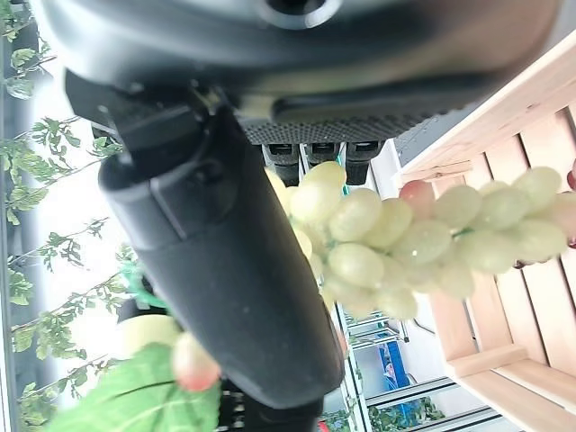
Input: Which of the spot at pixel (x=317, y=68) or the spot at pixel (x=272, y=317) is the shorter distance from the camera?
Output: The spot at pixel (x=317, y=68).
Input: What's the range from the camera to the spot at pixel (x=328, y=128) (mm)?
Output: 78 mm.
Input: Checking: how far is the spot at pixel (x=411, y=283) from my camera right now (mm)?
Output: 120 mm.
Input: What depth does the camera see the spot at pixel (x=265, y=243) at (mm)?
Output: 74 mm.
Input: The spot at pixel (x=313, y=287) closer than the spot at pixel (x=548, y=128)?
Output: Yes.
